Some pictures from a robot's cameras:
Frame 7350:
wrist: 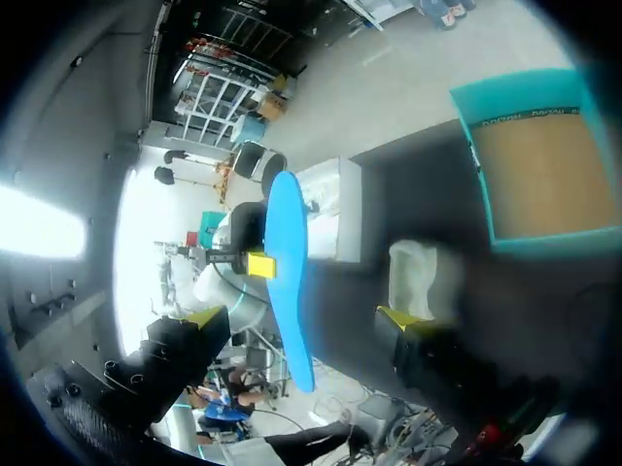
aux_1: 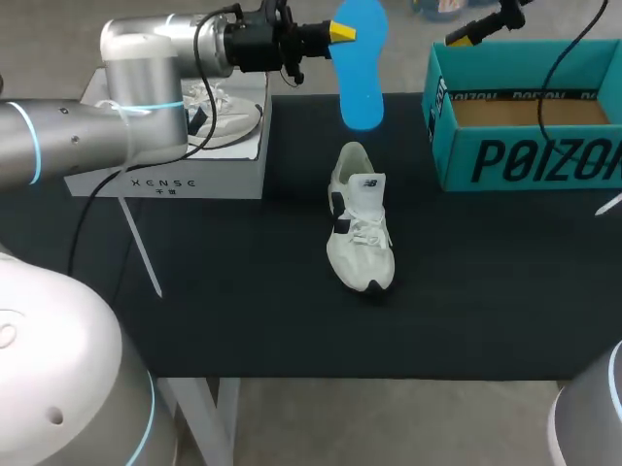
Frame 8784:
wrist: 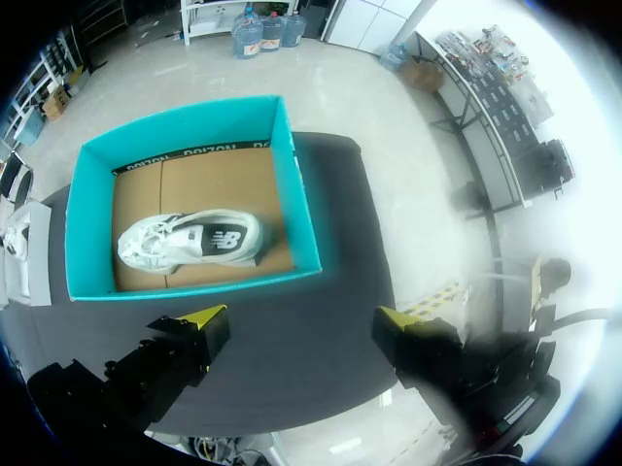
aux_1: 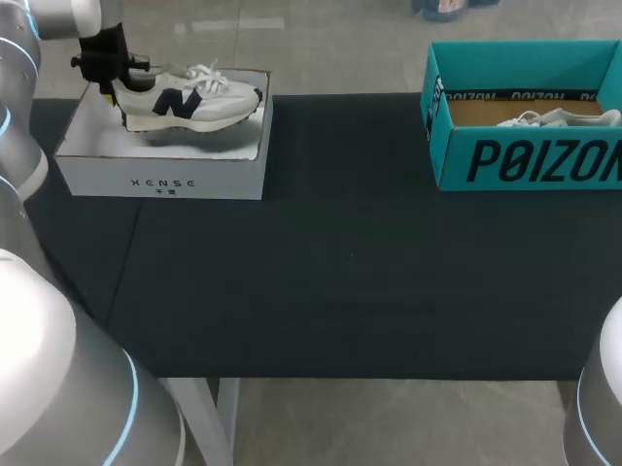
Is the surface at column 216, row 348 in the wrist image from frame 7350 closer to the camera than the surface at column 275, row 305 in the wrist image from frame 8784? yep
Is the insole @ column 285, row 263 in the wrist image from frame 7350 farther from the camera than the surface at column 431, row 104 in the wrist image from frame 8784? nope
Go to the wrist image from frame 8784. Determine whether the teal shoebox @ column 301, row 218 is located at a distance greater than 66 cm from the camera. nope
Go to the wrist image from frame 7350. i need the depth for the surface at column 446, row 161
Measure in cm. 37.7 cm
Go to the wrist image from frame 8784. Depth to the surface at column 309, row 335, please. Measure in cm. 37.5 cm
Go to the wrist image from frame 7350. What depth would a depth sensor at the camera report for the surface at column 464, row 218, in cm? 33.9 cm
